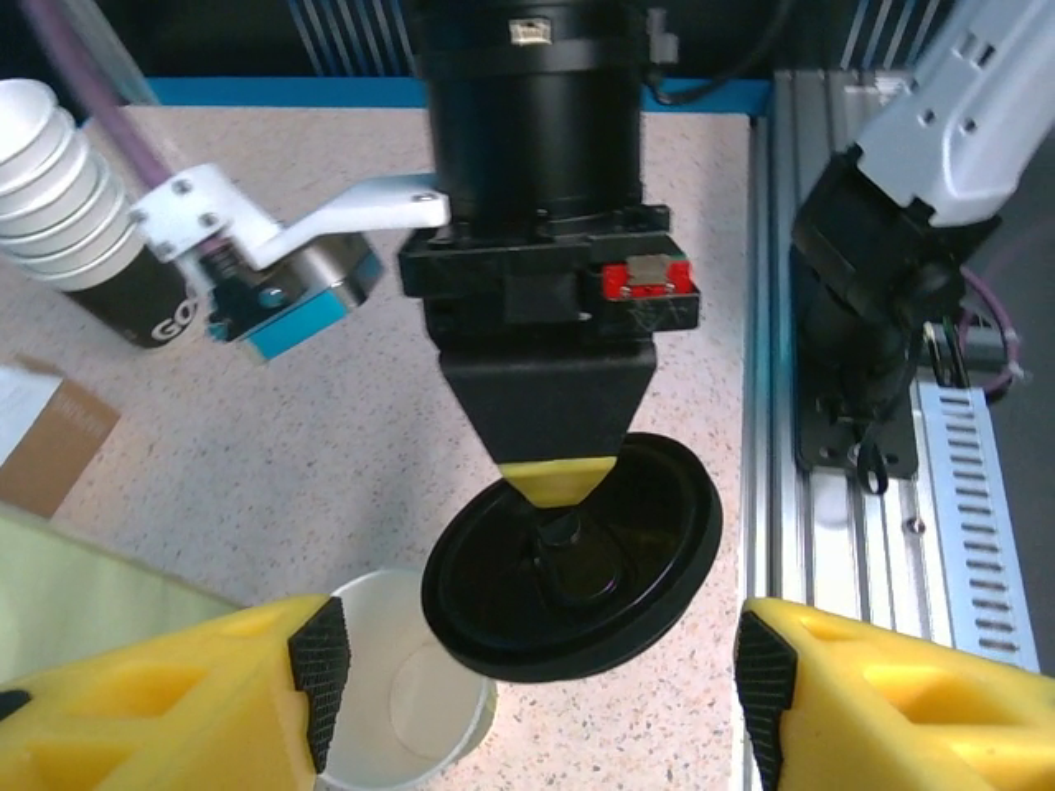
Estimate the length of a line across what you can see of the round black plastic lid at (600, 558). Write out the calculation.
Real span ≈ 8.3 cm
Edges: (428, 620), (720, 516)
Span in pixels = √((720 - 428)² + (620 - 516)²) = 310 px
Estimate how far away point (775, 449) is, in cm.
41.5
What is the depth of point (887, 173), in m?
0.307
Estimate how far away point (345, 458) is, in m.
0.447
